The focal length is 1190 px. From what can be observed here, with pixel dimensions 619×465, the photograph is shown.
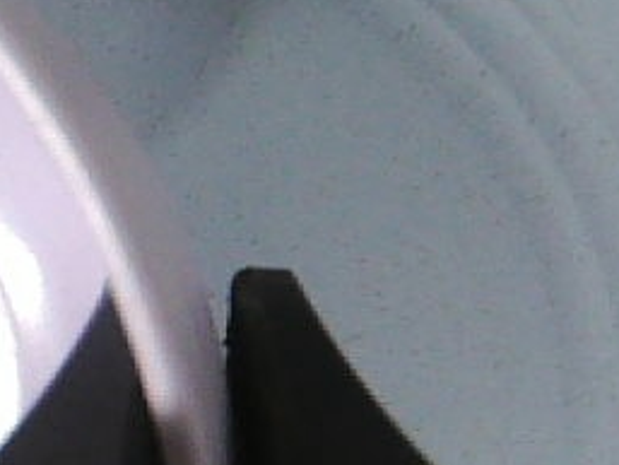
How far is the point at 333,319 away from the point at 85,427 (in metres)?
0.088

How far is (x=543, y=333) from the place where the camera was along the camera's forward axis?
172 mm

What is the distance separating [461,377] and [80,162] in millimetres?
96

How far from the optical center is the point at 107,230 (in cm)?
8.9

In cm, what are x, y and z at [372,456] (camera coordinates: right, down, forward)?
(0.4, 1.5, 8.7)

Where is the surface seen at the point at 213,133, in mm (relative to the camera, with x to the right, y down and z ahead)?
(-14, -14, 173)

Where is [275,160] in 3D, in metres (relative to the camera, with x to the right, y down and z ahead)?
(-0.005, -0.010, 0.173)

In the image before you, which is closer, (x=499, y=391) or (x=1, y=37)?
(x=1, y=37)

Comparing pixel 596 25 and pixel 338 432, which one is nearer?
pixel 338 432

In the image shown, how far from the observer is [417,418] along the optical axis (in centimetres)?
17.4

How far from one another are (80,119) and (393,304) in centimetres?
9.0

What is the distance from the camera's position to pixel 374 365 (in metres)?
0.174

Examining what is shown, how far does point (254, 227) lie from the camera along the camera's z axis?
0.574ft

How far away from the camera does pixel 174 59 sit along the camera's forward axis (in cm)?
17.3

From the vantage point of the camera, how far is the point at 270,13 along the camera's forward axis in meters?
0.170

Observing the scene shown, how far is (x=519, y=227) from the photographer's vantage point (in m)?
0.170

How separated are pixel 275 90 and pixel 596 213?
0.152 feet

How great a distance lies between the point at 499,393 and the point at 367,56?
0.162 ft

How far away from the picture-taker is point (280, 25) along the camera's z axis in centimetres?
17.0

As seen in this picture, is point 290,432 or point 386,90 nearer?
point 290,432
